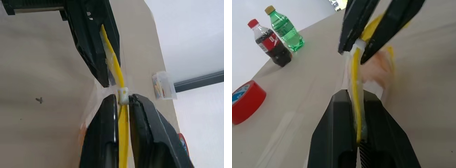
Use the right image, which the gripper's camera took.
Q1. Tell me the distance from the viewpoint to pixel (394, 32). [millimetres] Roughly is fine.
A1. ~88 mm

Q2. How far off is pixel (394, 5) from whoever took this picture? [millimetres] Roughly is fine.
A2. ~89 mm

Q3. At what distance from the camera does pixel (253, 129) appear? [millimetres] Roughly is fine.
A3. ~357 mm

Q4. Give me the depth of pixel (365, 123). [millimetres] Roughly is fine.
A4. ~68 mm

